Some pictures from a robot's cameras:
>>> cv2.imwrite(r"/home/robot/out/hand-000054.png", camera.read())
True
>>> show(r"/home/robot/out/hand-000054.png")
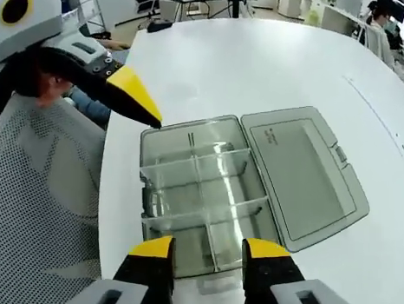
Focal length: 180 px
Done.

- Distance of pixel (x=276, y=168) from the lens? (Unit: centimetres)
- 18.0 cm
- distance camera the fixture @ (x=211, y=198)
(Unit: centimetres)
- 20.7 cm
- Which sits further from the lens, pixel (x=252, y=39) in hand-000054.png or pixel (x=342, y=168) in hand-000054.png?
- pixel (x=252, y=39) in hand-000054.png
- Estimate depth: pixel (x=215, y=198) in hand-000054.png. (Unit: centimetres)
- 20.6 cm
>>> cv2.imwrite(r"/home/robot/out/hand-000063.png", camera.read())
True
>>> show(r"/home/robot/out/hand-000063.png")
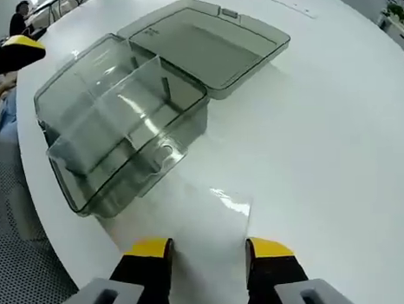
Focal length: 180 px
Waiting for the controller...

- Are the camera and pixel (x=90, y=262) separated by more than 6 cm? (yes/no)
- yes
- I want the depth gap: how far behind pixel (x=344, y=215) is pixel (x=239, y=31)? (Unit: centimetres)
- 5.1 cm
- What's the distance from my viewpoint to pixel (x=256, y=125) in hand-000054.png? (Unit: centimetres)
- 21.7 cm
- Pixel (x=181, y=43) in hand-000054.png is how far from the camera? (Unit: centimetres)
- 46.4 cm
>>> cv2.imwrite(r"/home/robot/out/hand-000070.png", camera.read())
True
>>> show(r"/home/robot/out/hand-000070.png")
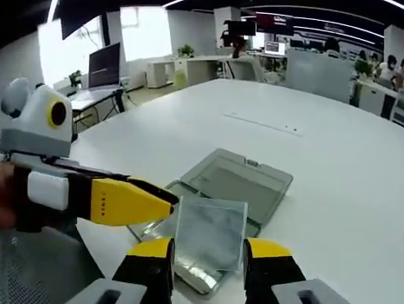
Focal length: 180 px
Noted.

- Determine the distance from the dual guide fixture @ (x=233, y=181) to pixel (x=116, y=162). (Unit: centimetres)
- 32.0 cm
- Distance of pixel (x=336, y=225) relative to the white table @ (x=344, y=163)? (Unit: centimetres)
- 21.2 cm
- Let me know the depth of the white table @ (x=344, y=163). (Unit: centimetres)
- 36.5 cm
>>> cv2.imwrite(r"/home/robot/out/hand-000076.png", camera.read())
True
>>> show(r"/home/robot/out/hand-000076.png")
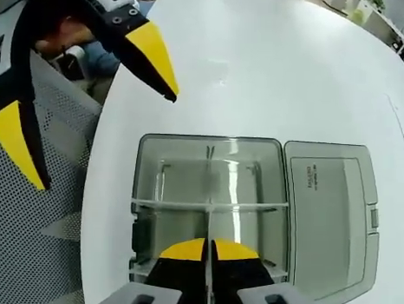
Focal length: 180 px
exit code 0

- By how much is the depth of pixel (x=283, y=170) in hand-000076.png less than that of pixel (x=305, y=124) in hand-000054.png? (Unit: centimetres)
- 7.7 cm
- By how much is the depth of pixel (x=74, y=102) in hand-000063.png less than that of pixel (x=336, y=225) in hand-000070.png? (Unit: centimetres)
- 5.2 cm
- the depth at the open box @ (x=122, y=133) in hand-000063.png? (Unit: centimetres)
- 15.2 cm
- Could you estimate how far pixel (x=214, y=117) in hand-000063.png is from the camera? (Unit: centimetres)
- 16.3 cm
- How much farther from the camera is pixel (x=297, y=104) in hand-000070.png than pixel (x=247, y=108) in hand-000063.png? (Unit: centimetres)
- 57.2 cm
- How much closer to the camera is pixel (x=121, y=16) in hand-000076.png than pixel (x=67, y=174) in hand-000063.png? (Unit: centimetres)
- 2.6 cm
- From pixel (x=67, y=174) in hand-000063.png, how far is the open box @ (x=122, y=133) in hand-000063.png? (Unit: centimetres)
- 6.2 cm
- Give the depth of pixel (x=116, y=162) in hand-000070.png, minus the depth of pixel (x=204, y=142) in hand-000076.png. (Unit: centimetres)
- 30.4 cm
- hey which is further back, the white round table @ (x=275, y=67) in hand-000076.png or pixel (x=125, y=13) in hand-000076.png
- the white round table @ (x=275, y=67) in hand-000076.png
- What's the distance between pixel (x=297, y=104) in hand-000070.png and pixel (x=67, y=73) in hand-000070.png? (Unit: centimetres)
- 442.0 cm
